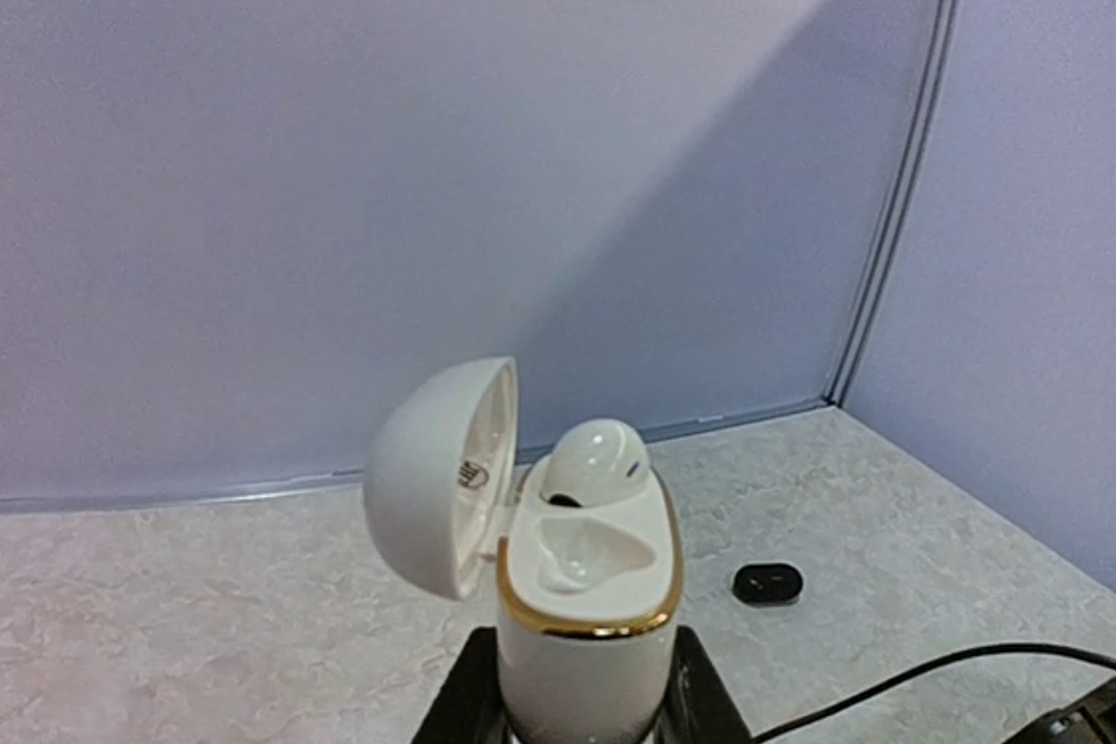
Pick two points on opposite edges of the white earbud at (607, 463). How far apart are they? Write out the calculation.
Actual span ≈ 1.3 cm
Edge pixels: (550, 463), (649, 463)
Span in pixels = 649 - 550 = 99 px
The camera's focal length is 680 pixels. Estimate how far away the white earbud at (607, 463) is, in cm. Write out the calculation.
Depth = focal length * actual span / span in pixels = 680 * 1.3 / 99 = 8.9 cm
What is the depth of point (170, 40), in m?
0.41
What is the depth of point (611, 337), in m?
0.75
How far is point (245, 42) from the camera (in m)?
0.44
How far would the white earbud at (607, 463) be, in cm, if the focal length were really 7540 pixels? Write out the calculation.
Depth = focal length * actual span / span in pixels = 7540 * 1.3 / 99 = 99.0 cm
